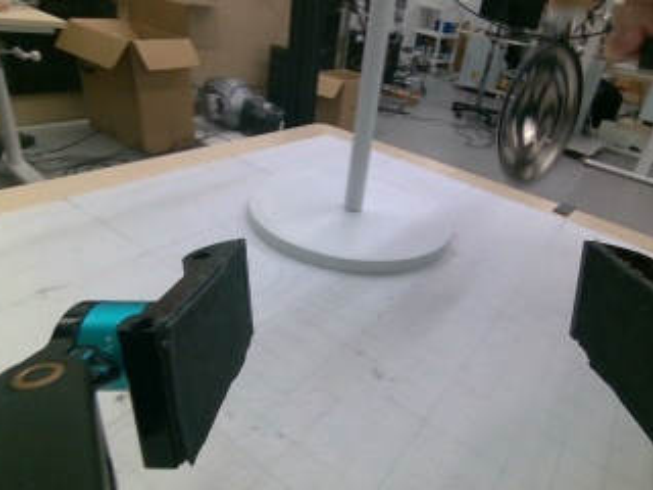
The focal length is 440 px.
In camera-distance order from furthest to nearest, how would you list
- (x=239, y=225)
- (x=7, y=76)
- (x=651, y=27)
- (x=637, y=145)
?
1. (x=637, y=145)
2. (x=7, y=76)
3. (x=239, y=225)
4. (x=651, y=27)

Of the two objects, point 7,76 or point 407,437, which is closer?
point 407,437

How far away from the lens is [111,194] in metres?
0.452

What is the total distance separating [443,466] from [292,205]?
0.944ft

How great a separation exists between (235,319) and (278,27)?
3.529 m

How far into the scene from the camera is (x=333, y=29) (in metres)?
3.601

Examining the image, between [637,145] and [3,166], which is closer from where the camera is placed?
[3,166]

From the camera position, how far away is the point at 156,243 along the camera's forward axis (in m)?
0.384

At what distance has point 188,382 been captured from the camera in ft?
0.238

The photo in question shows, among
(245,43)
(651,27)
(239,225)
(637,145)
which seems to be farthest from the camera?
(637,145)

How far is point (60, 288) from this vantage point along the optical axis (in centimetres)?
32.3

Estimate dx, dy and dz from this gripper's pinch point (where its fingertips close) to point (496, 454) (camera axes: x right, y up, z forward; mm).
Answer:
(73, -108, 123)

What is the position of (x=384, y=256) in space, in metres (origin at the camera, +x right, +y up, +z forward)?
(0.051, -0.010, 0.381)

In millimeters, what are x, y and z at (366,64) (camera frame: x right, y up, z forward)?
(36, 159, 388)

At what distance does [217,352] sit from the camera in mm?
83

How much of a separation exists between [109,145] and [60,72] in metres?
0.509

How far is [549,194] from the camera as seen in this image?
2418mm

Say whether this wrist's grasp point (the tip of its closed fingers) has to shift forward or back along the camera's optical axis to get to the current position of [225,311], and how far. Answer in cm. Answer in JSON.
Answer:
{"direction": "back", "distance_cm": 2.4}

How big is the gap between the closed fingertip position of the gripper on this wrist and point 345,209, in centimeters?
34.7

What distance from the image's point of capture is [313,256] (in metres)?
0.378

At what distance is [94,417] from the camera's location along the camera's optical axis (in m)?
0.054

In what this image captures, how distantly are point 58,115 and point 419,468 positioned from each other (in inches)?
108.61

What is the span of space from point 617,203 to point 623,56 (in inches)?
104.37

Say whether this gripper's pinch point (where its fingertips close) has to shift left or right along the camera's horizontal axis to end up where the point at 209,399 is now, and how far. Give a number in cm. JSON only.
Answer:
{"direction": "left", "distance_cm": 4.1}

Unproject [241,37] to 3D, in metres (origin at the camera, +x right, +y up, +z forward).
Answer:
(-0.561, 1.390, 3.030)

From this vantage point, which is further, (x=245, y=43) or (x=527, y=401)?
(x=245, y=43)

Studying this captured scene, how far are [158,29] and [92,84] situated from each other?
0.421 m
